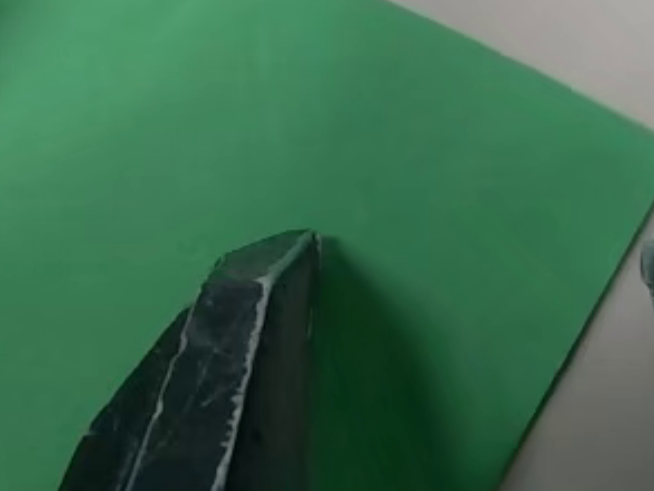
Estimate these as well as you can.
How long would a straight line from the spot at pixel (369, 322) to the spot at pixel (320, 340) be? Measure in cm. Just about 0.6 centimeters.
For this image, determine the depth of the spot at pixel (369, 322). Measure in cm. Approximately 10.3 centimeters.
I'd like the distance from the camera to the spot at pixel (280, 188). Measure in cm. Looks like 11.1 centimeters.
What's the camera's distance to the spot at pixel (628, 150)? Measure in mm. The spot at pixel (628, 150) sits about 108 millimeters away.
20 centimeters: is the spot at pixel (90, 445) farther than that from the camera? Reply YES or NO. NO
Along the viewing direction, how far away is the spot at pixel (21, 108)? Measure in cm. It's 12.4 centimeters away.
